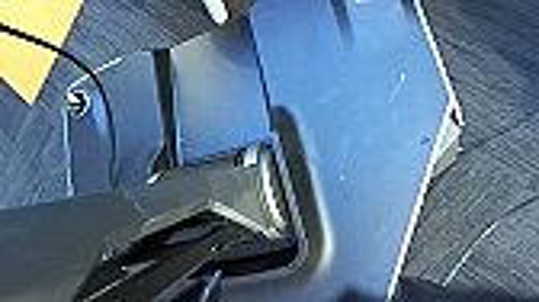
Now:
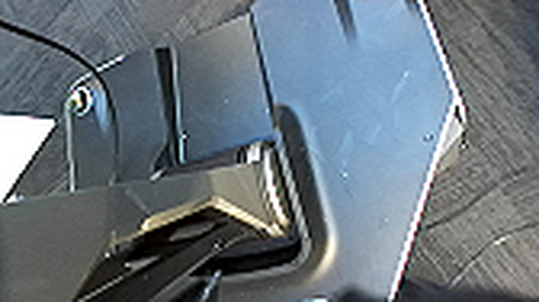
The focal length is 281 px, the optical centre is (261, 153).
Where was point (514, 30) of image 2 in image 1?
[477, 36]
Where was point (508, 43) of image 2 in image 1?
[476, 49]
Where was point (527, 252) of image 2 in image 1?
out of view
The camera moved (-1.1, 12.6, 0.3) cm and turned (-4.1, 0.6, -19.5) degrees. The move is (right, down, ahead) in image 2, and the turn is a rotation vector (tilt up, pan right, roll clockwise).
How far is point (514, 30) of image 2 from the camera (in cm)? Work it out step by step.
Match in image 1: (477, 36)
Lens distortion: small
Corrected for the turn = (477, 36) rotated by (4.1, -0.6, 19.5) degrees = (508, 94)
Shift in y = 94 − 30 = 64 px
Pixels from centre = 94 − 153 = -59 px
Depth = (focal length × move down − pixels from centre × move ahead) ÷ shift = (281 × 12.6 − (-59) × 0.3) ÷ 64 = (3540.6 − (-17.7)) ÷ 64 = 3558.3 ÷ 64 = 55.6 cm
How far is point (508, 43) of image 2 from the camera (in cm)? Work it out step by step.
Match in image 1: (476, 49)
Lens distortion: small
Corrected for the turn = (476, 49) rotated by (4.1, -0.6, 19.5) degrees = (501, 106)
Shift in y = 106 − 43 = 63 px
Pixels from centre = 106 − 153 = -47 px
Depth = (focal length × move down − pixels from centre × move ahead) ÷ shift = (281 × 12.6 − (-47) × 0.3) ÷ 63 = (3540.6 − (-14.1)) ÷ 63 = 3554.7 ÷ 63 = 56.4 cm
